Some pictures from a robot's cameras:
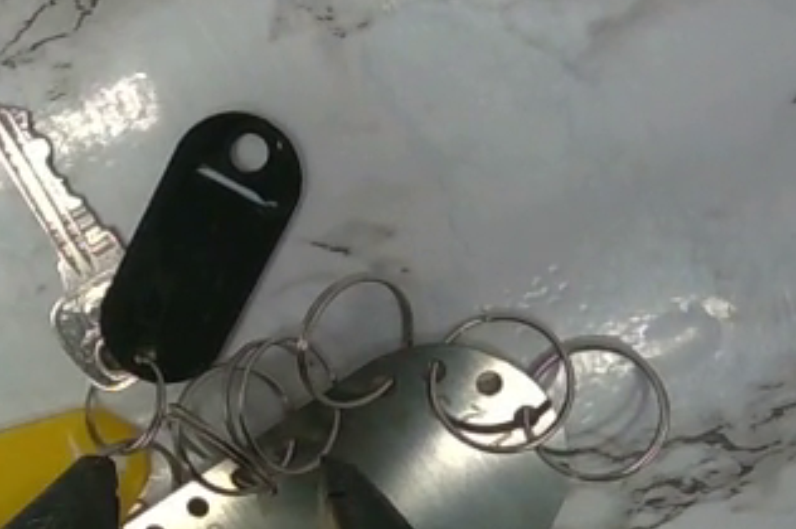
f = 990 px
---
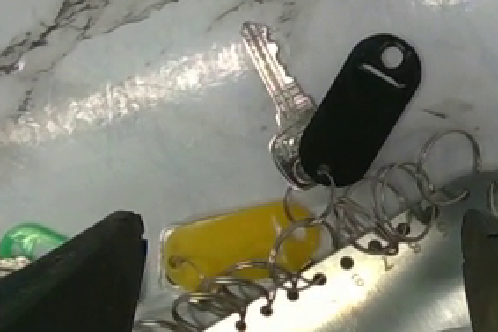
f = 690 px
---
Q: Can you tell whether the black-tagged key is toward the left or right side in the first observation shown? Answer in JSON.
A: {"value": "left"}
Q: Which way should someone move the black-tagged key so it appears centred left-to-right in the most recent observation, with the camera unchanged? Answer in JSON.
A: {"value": "left"}
